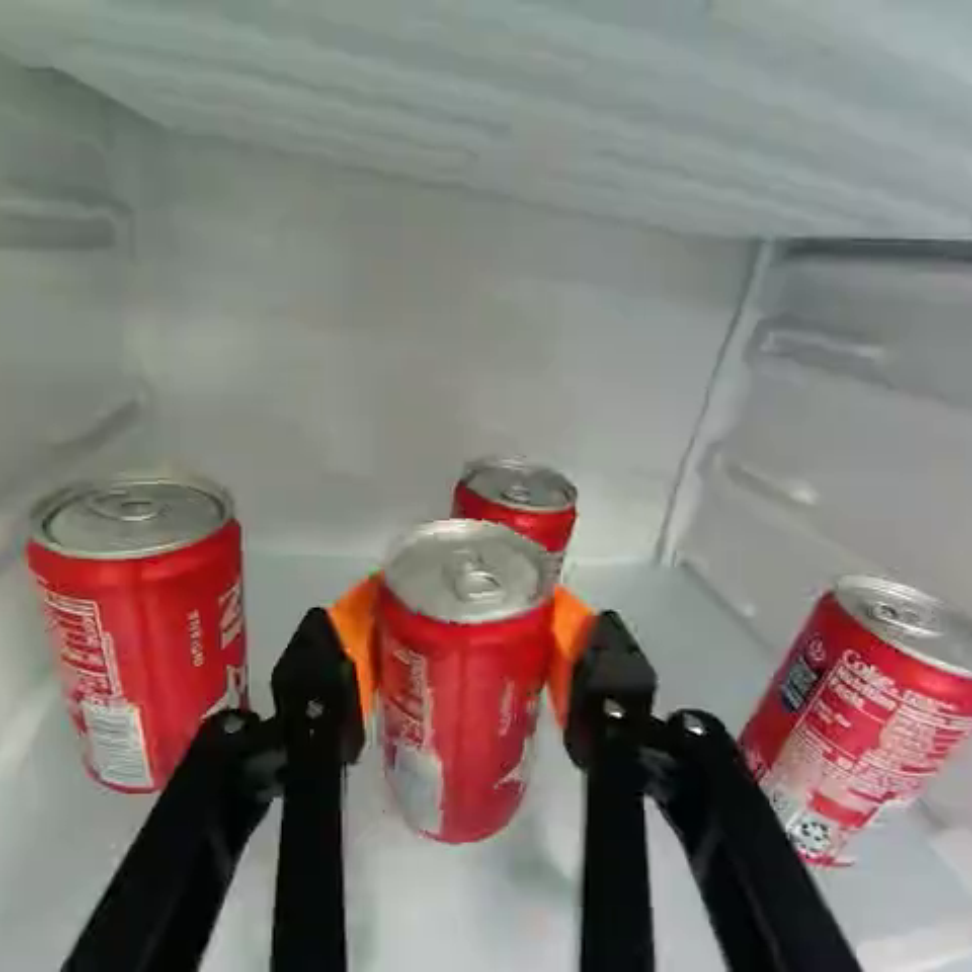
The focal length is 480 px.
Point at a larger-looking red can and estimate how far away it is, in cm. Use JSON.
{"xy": [138, 638], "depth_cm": 14.3}
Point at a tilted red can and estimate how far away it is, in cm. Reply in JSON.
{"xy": [875, 711], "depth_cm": 15.6}
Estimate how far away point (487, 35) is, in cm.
8.8
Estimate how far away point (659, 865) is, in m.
0.183
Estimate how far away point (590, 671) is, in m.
0.121
